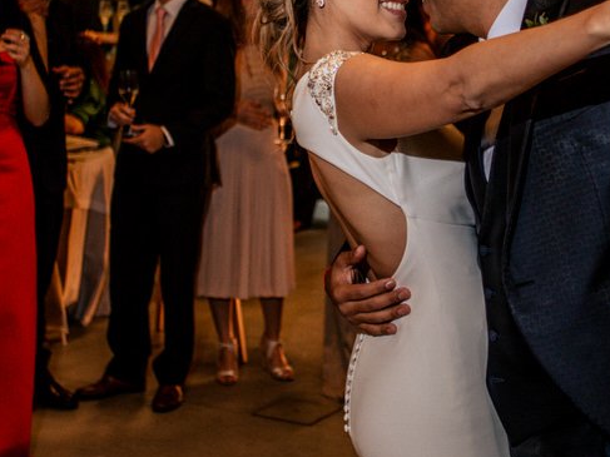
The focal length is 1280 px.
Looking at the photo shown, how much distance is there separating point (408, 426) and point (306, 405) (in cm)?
293

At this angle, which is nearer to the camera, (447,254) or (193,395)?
(447,254)

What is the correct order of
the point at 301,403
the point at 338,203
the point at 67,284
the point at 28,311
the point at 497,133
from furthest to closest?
the point at 67,284, the point at 301,403, the point at 28,311, the point at 338,203, the point at 497,133

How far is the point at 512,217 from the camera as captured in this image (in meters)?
1.65

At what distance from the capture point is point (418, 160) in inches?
79.2

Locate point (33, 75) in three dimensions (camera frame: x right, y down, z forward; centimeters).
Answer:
(-89, -50, 417)

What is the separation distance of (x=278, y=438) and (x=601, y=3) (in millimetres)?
3129

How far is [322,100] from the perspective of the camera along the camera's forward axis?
195 cm

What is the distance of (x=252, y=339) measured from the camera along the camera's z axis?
19.1ft

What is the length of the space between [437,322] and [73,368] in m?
3.53

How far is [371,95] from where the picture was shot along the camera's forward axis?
1.81 meters

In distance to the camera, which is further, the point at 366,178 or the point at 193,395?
the point at 193,395

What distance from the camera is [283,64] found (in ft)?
7.91

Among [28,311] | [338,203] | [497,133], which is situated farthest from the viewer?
[28,311]

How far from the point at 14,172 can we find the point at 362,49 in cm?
210

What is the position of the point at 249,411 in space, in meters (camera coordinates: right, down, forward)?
(-0.20, 0.67, 4.78)

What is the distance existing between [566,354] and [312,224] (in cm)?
701

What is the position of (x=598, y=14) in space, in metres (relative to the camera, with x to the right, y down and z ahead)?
(0.32, -0.23, 1.40)

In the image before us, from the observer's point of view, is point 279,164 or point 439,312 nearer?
point 439,312

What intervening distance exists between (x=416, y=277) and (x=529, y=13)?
1.56ft

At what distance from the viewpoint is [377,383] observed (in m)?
2.01

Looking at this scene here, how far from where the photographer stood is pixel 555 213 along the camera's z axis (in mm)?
1629

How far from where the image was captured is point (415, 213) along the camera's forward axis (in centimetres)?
201
